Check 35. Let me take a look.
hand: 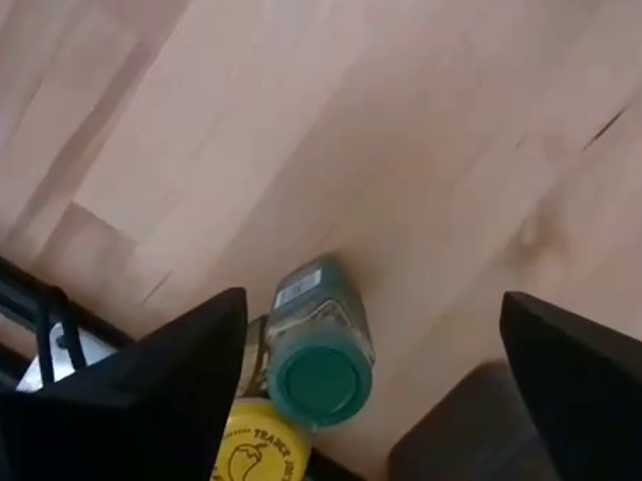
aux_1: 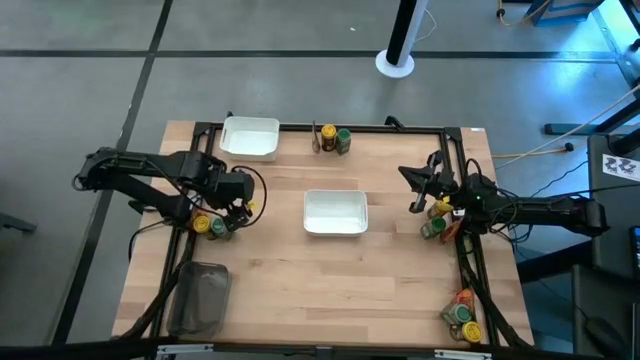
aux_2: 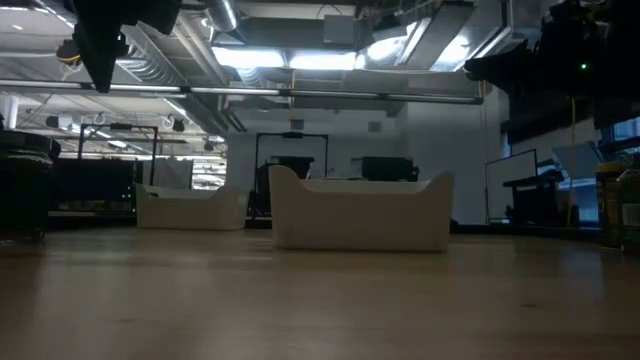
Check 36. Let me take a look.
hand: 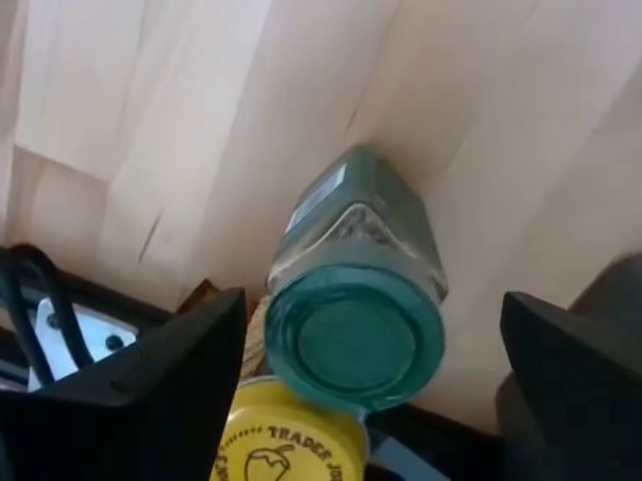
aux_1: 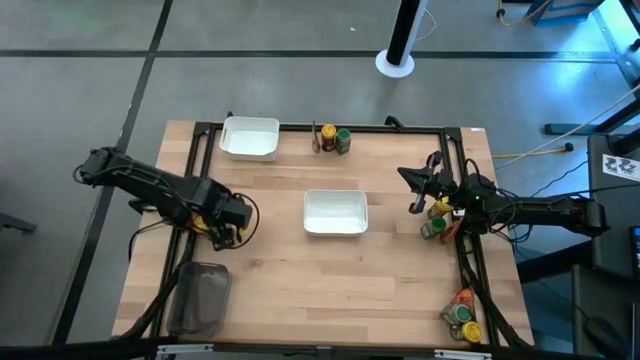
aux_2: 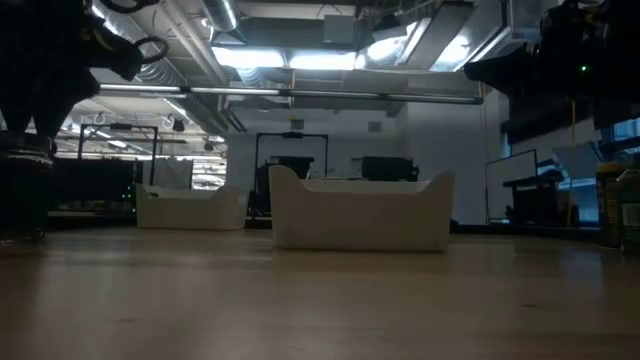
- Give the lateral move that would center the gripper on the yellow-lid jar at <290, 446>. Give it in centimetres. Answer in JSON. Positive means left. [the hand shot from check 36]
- {"left_cm": 1.9}
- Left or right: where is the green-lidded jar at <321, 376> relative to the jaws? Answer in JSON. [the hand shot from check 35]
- {"result": "left"}
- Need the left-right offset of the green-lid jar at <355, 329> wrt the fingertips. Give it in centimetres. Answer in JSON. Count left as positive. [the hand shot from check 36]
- {"left_cm": 0.2}
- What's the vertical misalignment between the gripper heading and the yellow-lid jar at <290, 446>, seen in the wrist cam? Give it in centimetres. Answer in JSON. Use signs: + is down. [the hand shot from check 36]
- {"down_cm": 4.4}
